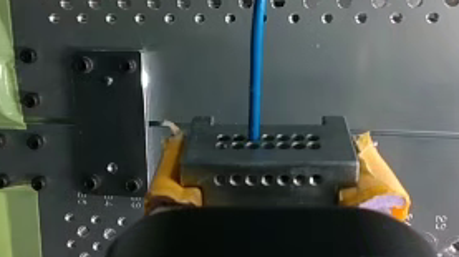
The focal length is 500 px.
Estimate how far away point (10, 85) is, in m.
0.344
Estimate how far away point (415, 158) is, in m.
0.305
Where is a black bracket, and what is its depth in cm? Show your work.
Position in the image: (106, 72)
Opposite edges: (107, 51), (111, 194)
Size in pixels = √((111 − 107)² + (194 − 51)²) = 143 px
Actual size ≈ 9.7 cm
Depth = focal length × actual size ÷ size in pixels = 500 × 9.7 ÷ 143 = 33.9 cm
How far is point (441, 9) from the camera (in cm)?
28.7
